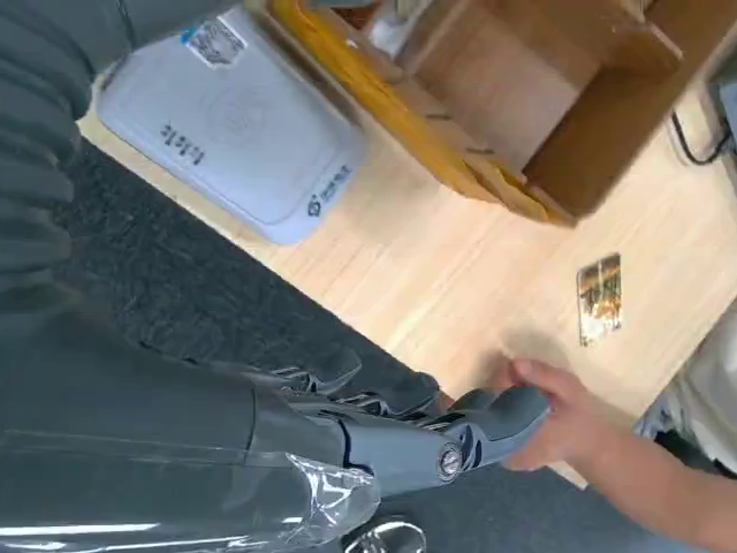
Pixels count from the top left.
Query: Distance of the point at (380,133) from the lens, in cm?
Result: Approximately 33 centimetres.
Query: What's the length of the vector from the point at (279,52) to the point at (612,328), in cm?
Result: Close to 41 centimetres.
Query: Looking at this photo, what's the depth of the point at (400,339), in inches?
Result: Looks like 16 inches.
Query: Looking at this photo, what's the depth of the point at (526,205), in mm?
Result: 254 millimetres, roughly.
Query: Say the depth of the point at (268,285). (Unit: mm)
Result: Looks like 1140 millimetres.
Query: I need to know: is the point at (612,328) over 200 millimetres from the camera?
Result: yes
